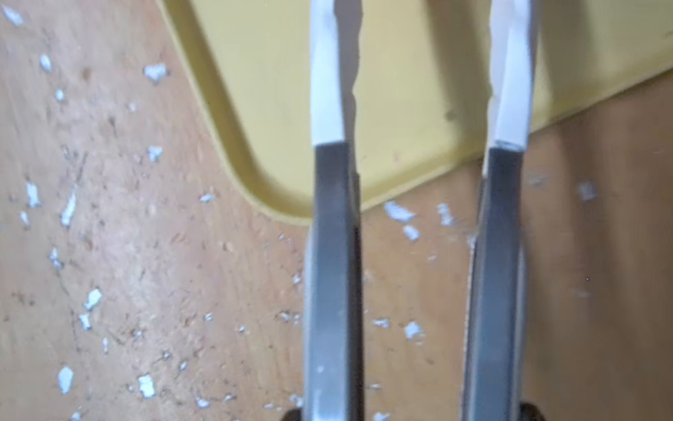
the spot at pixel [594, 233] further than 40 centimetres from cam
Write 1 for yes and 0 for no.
0
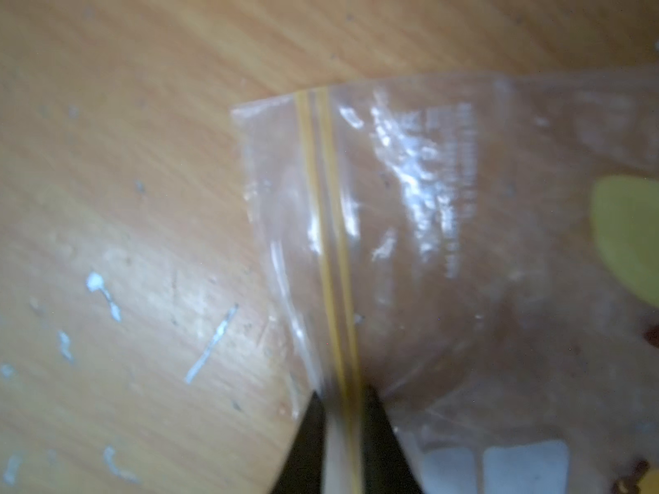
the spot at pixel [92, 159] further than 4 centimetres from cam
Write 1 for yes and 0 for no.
1
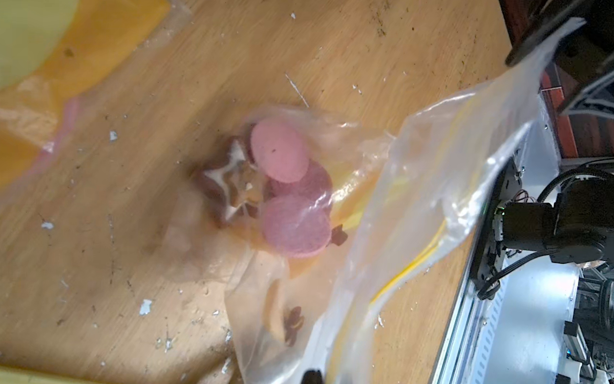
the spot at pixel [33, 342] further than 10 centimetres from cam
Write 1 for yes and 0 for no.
1
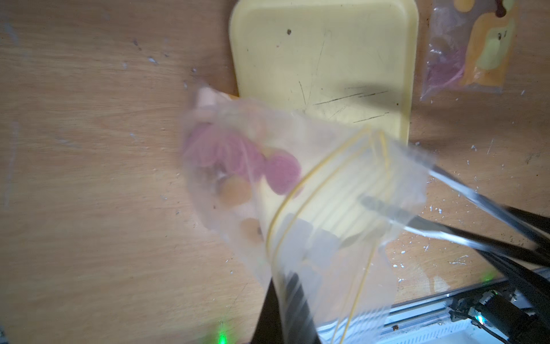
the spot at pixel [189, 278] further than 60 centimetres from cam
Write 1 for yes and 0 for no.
0
